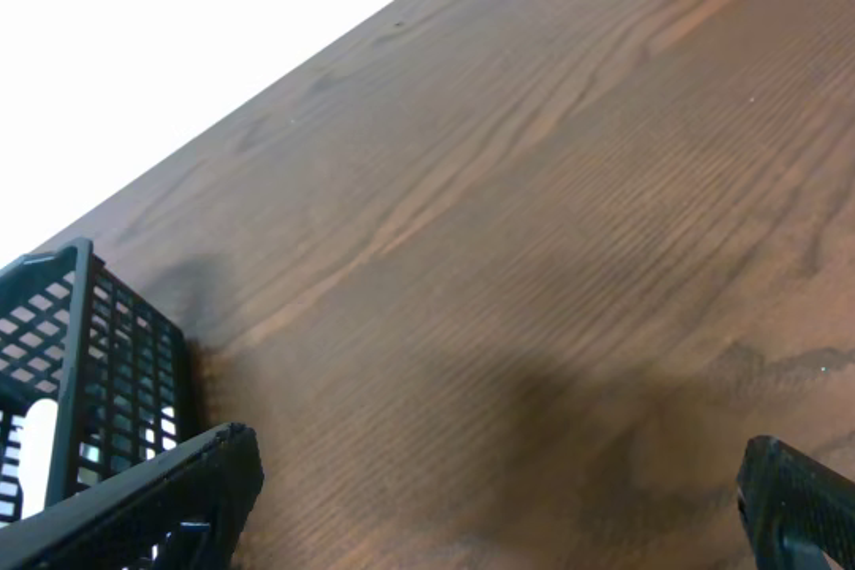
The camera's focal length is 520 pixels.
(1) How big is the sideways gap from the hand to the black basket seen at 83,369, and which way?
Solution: Left 188 millimetres.
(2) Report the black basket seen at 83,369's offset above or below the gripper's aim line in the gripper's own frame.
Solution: Down 61 millimetres.
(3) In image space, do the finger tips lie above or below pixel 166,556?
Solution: Above.
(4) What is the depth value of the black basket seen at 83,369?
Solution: 231 millimetres.
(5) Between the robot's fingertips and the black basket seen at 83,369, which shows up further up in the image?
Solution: The black basket seen at 83,369.
